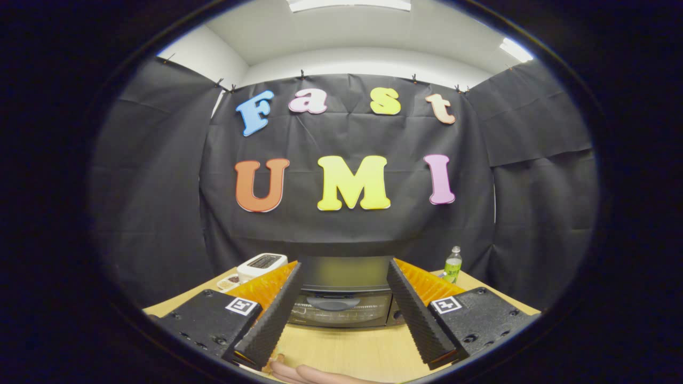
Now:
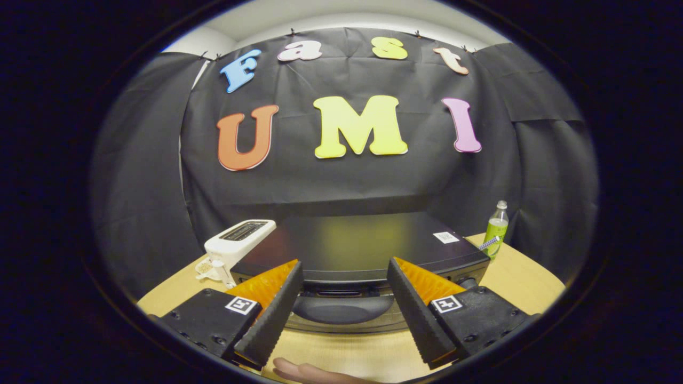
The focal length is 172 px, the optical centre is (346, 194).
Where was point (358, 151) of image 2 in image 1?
[351, 206]
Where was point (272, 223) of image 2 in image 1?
[284, 257]
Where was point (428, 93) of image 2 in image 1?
[413, 150]
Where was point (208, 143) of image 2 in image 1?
[226, 182]
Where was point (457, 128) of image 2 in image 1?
[434, 183]
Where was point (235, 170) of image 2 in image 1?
[251, 211]
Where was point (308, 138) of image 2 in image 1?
[313, 192]
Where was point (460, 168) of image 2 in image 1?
[435, 216]
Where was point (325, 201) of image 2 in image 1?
[324, 243]
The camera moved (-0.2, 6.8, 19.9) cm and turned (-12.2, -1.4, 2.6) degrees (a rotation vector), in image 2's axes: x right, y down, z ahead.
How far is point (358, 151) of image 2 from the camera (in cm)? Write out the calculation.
Same point in image 1: (351, 206)
Lens distortion: too large to triangulate
Depth: about 61.2 cm
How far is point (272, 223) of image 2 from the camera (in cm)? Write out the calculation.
Same point in image 1: (284, 257)
Lens distortion: too large to triangulate
Depth: about 47.0 cm
